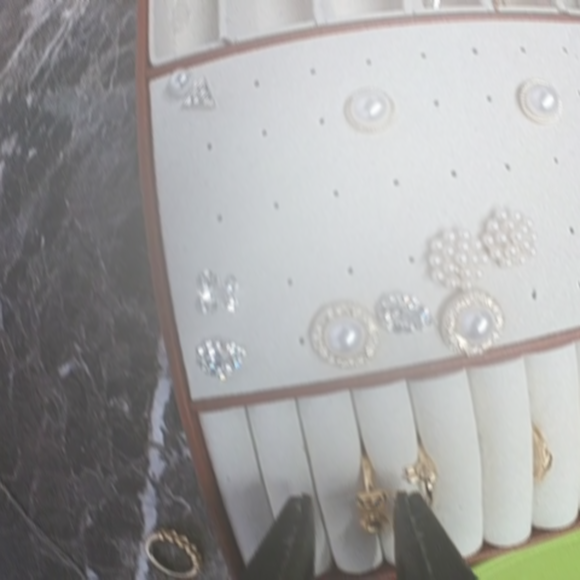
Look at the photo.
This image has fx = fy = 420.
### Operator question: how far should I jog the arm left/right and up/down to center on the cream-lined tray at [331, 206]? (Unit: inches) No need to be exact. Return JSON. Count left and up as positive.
{"left_in": 0, "up_in": 3}

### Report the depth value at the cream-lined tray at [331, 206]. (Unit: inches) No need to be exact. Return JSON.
{"result_in": 4}

